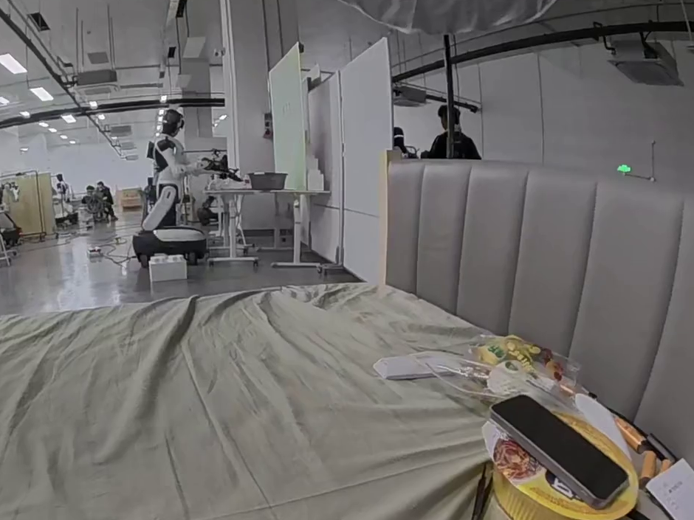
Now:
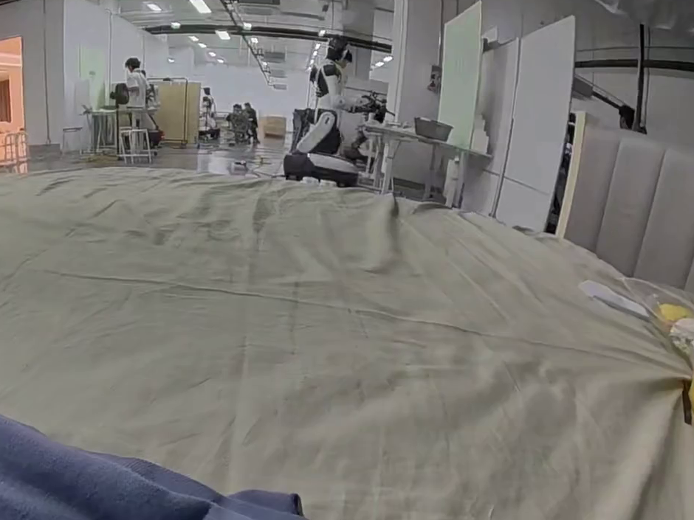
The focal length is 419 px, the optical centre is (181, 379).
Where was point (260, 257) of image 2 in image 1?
[1, 473]
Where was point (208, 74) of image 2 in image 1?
[62, 158]
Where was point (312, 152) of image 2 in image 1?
[158, 228]
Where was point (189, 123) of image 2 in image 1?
[44, 215]
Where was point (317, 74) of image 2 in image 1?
[154, 151]
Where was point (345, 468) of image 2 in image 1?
out of view
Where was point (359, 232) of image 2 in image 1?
[120, 391]
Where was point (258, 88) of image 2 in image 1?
[111, 163]
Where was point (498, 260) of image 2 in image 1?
[275, 371]
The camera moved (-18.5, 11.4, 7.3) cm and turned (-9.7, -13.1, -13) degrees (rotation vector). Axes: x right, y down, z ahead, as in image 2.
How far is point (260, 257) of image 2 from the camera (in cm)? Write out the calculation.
Same point in image 1: (1, 473)
Lens distortion: too large to triangulate
Depth by eye ≈ 40.2 cm
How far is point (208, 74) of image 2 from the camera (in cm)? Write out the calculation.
Same point in image 1: (62, 158)
Lens distortion: too large to triangulate
Depth by eye ≈ 577.6 cm
